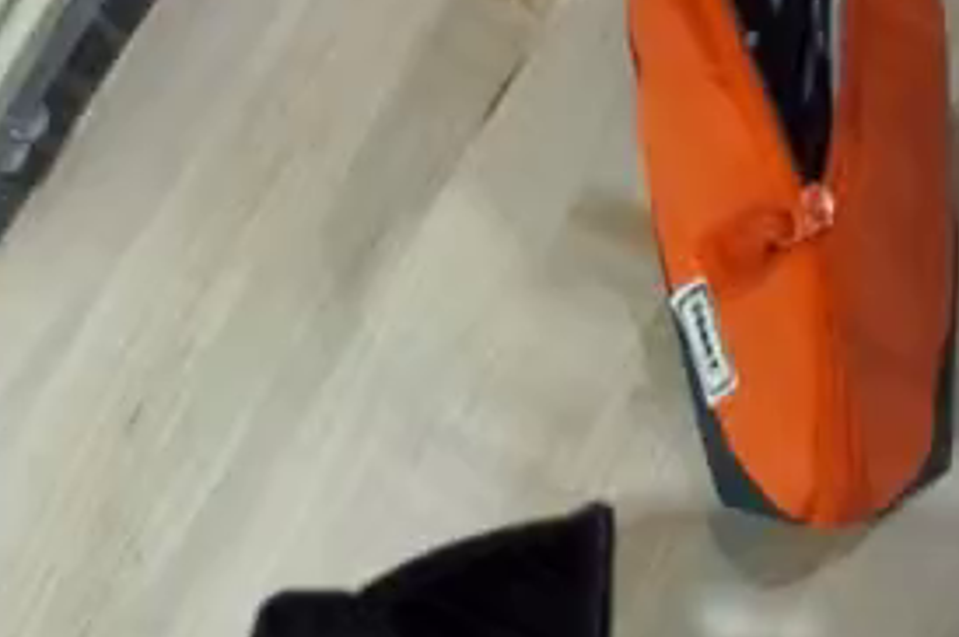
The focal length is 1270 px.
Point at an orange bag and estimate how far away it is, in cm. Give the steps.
Position in the image: (789, 47)
Edges: (648, 170), (945, 156)
Size in pixels = √((945 - 648)² + (170 - 156)²) = 297 px
Physical size ≈ 9.0 cm
Depth = focal length · physical size / size in pixels = 1270 · 9.0 / 297 = 38.5 cm
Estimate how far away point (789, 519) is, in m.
0.429
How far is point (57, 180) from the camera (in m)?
0.480
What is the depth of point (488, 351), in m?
0.450
